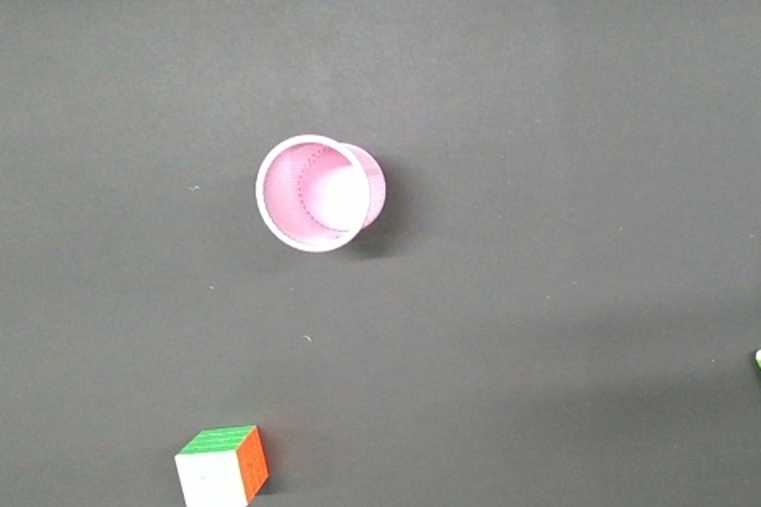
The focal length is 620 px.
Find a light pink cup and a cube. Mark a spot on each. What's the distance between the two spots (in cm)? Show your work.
Light pink cup: pixel (318, 183), depth ≈ 57.0 cm
Cube: pixel (223, 467), depth ≈ 59.4 cm
Gap across the image ≈ 28.6 cm
Depth gap = 59.4 - 57.0 = 2.4 cm
Straight-line distance = sqrt(gap across the image^2 + depth gap^2) = sqrt(28.6^2 + 2.4^2) = 28.7 cm
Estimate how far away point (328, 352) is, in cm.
61.9
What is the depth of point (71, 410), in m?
0.643
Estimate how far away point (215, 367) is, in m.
0.627
